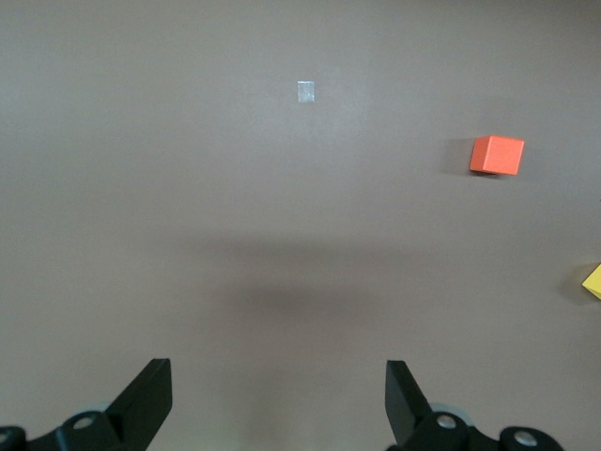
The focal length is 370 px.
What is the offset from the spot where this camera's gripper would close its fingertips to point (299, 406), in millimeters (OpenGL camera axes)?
(3, -244, -463)

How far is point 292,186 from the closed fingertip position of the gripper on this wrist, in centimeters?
42.1

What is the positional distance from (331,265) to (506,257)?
0.278m

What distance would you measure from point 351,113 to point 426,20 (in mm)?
167

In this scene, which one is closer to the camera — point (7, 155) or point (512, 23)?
point (512, 23)

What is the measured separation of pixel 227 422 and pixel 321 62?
615mm

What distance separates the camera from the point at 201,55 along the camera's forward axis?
21.10 inches

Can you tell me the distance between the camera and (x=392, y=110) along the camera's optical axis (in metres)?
0.542

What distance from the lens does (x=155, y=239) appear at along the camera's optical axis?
58.4 cm

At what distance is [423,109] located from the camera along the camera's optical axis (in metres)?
0.541

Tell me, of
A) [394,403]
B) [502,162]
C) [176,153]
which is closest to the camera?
[394,403]

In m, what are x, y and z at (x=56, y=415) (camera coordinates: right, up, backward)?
(-0.438, -0.331, -0.641)

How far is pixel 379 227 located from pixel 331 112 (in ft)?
0.628

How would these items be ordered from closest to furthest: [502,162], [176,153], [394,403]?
[394,403] < [502,162] < [176,153]

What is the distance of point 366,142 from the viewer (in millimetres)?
551

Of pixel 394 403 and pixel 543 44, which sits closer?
pixel 394 403

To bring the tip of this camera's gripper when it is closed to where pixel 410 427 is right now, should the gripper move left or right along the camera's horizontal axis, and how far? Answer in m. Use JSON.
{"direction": "right", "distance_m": 0.045}

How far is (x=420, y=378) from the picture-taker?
613 millimetres

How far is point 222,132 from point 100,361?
0.443 meters

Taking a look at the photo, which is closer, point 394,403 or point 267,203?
point 394,403

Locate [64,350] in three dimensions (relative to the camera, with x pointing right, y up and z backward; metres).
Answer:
(-0.412, -0.209, -0.621)

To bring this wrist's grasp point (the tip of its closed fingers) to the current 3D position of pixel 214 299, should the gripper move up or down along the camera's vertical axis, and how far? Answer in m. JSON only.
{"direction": "down", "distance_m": 0.052}

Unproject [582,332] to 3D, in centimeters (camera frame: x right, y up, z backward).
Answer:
(46.0, -16.9, -59.3)

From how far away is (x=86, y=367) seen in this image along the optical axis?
0.625 metres

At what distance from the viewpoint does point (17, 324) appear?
61.5 cm

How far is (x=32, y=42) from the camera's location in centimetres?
53.9

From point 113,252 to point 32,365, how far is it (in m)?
0.259
